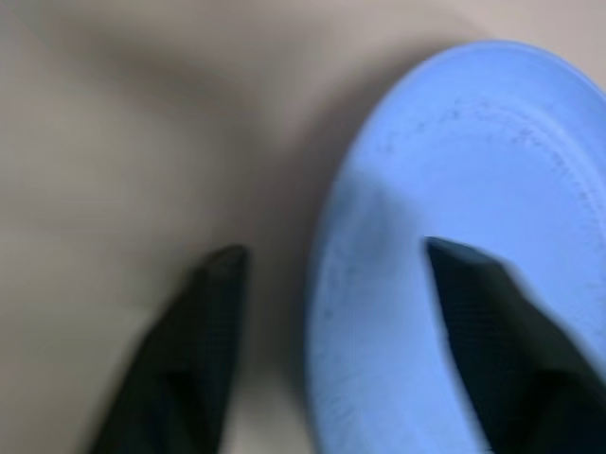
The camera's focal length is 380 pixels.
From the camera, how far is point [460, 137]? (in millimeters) 145
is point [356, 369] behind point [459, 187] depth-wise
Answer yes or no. no
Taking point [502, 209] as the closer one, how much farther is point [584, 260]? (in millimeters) 30
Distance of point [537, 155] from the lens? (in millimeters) 172
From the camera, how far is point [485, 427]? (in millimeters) 75
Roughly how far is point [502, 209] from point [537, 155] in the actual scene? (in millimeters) 40
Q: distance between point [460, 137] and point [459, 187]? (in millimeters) 20
